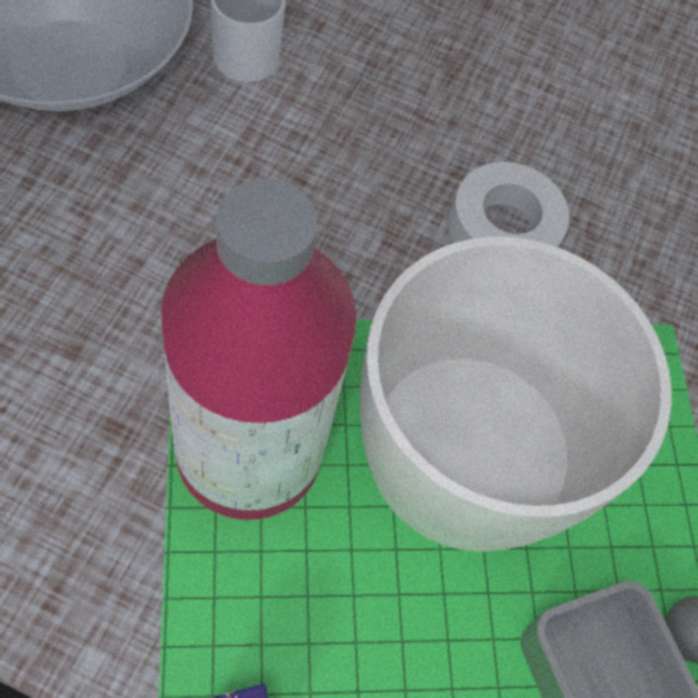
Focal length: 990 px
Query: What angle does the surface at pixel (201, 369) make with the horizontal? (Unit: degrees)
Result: 61 degrees
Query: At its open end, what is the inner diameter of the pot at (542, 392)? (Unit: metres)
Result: 0.115 meters
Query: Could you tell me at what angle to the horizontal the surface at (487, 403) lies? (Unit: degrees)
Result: 0 degrees
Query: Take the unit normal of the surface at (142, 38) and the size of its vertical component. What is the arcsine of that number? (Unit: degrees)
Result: 43 degrees
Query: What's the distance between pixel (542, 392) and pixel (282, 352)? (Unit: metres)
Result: 0.204 meters
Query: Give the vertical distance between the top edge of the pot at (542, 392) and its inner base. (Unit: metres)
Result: 0.086 meters
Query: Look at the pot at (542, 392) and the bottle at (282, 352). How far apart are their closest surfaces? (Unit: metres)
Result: 0.009 meters
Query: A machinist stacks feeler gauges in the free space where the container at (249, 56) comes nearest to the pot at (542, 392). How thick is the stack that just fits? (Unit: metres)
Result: 0.185 meters
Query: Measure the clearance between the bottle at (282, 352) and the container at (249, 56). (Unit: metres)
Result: 0.188 meters
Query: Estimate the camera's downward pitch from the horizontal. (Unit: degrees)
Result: 62 degrees
